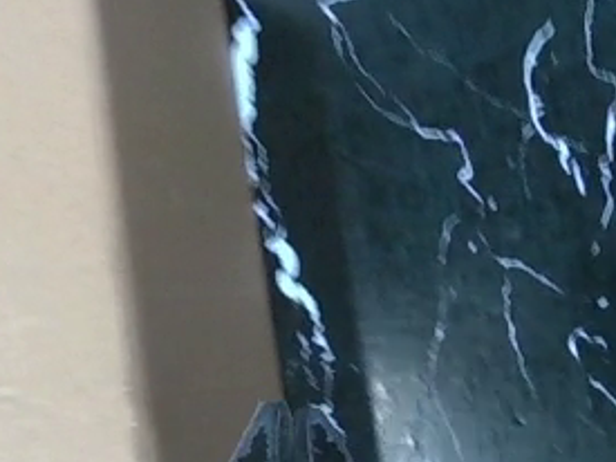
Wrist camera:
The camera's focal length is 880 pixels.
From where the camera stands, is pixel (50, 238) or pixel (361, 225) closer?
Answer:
Pixel (50, 238), by the look of it.
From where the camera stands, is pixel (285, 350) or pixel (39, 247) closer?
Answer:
Pixel (39, 247), by the look of it.
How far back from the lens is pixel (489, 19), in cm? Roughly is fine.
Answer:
Depth: 22 centimetres.
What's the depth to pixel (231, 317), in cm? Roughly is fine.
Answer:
Its depth is about 23 centimetres.
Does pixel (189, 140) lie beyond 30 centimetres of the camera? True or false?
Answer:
False.
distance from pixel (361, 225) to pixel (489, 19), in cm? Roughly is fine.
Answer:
About 6 centimetres.
